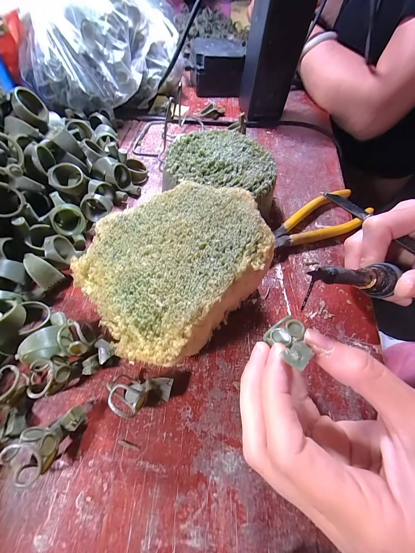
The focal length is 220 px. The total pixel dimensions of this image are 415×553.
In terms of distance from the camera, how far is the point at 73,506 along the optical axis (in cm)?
10.8

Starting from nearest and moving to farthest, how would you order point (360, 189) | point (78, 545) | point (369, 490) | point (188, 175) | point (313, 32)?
point (369, 490), point (78, 545), point (188, 175), point (313, 32), point (360, 189)

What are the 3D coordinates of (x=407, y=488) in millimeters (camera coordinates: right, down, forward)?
(70, 74, 76)

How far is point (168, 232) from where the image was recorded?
0.136 metres

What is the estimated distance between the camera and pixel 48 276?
0.152 meters

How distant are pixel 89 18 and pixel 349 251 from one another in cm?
32.7

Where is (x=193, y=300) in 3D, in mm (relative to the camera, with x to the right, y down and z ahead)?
(-7, 13, 114)

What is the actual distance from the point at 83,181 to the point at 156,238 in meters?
0.113

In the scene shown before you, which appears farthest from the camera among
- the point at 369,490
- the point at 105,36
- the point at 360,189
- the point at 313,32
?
the point at 360,189

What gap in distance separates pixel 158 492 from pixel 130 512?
1.5 cm

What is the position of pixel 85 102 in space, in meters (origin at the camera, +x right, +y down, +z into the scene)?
(-0.141, -0.201, 0.249)

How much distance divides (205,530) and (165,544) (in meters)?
0.020

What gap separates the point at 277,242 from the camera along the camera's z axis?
0.191 m

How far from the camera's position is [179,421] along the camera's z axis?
129 millimetres

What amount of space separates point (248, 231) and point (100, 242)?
0.095 meters

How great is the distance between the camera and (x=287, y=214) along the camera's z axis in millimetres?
226

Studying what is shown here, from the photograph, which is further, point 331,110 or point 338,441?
point 331,110

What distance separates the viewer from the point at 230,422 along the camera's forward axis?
0.130 meters

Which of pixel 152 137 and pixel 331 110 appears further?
pixel 331 110

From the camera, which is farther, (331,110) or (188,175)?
(331,110)

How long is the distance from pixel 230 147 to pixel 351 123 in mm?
260

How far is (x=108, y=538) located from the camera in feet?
0.339

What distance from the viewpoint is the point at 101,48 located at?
0.222 metres
